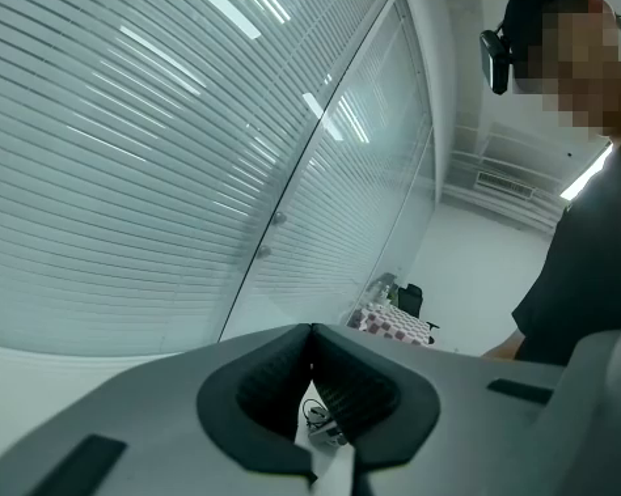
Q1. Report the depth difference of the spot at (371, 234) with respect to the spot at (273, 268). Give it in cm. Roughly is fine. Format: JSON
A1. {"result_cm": 61}

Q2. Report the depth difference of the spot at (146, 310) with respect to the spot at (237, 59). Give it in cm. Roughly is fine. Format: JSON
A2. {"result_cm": 9}

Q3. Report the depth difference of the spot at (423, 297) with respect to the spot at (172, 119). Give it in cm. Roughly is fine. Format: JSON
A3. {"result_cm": 327}

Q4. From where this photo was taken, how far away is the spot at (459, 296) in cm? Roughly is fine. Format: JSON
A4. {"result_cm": 328}

